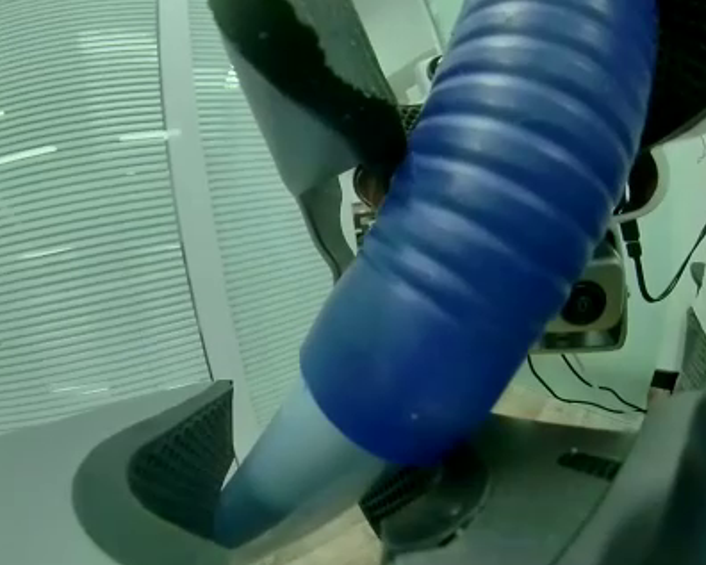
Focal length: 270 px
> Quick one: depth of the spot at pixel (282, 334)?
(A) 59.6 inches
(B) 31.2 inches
B
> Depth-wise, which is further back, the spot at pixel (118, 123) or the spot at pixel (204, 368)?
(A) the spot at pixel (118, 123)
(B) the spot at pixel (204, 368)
B
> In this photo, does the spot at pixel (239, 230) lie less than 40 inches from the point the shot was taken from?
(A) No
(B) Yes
B
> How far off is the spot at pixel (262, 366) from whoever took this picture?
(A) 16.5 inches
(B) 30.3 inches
B
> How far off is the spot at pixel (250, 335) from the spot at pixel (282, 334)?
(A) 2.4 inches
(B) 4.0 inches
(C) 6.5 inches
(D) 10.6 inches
B
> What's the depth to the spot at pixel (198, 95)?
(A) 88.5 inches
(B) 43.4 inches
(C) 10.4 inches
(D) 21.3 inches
D
